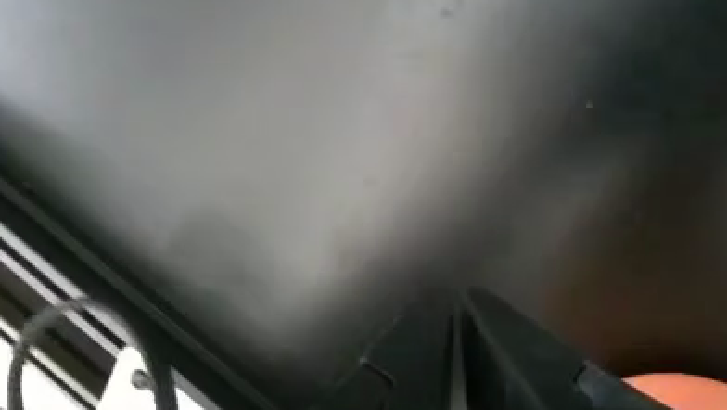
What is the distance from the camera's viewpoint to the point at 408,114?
0.478 feet

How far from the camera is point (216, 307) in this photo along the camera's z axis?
0.21 metres

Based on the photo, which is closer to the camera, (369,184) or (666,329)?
(666,329)

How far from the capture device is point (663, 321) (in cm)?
13.9

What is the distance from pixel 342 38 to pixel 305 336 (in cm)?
10.1

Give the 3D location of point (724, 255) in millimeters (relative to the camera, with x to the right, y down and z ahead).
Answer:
(79, 11, 126)

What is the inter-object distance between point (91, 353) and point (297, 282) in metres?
0.10

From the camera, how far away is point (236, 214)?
18.9 cm

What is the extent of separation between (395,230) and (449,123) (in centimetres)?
3.6

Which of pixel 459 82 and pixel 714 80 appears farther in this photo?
pixel 459 82

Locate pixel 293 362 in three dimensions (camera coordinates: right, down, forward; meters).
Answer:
(-0.024, 0.054, 0.208)

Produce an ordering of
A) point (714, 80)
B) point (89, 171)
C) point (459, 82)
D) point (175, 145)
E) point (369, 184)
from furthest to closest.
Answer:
point (89, 171) > point (175, 145) > point (369, 184) > point (459, 82) > point (714, 80)

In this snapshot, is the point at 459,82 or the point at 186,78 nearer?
the point at 459,82

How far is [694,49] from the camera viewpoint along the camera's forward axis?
111 millimetres

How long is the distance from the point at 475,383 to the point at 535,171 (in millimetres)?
63

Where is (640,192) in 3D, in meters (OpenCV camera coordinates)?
(0.061, -0.003, 0.128)

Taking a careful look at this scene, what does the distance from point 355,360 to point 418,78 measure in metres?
0.10

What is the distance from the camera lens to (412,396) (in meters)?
0.07

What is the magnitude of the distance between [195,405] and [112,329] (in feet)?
0.13

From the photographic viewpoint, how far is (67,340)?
0.24m

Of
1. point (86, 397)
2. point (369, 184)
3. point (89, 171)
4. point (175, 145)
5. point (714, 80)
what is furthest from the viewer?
point (86, 397)

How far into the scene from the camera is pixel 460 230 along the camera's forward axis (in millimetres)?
154

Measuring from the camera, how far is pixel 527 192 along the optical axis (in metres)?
0.14
